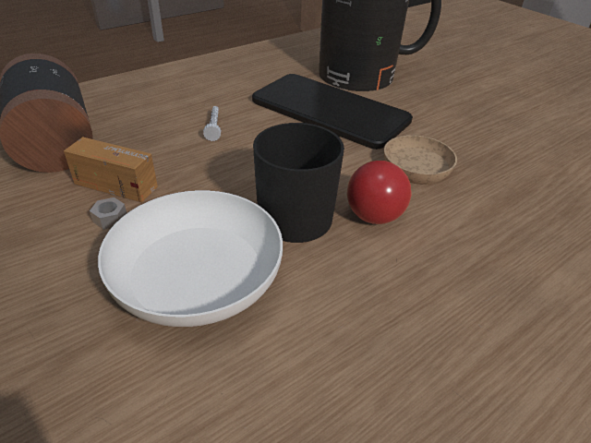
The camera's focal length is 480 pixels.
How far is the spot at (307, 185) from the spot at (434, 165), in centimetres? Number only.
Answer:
14.7
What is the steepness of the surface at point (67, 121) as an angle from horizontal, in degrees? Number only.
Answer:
90
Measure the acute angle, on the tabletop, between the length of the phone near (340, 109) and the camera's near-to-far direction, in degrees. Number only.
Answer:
56
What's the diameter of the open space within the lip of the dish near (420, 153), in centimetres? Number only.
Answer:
5.4
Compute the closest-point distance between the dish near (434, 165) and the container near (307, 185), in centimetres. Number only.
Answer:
6.4
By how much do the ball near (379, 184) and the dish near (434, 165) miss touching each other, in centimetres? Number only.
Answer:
2.8
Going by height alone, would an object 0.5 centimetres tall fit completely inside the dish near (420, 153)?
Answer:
yes
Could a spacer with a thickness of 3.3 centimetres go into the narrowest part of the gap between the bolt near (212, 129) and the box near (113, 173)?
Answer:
yes
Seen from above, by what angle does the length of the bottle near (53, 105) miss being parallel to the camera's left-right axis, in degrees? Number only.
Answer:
65
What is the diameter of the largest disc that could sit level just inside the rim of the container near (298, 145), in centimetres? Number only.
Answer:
5.3
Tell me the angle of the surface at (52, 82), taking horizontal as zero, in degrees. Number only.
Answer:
24
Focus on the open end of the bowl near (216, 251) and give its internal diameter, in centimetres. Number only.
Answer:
9.9
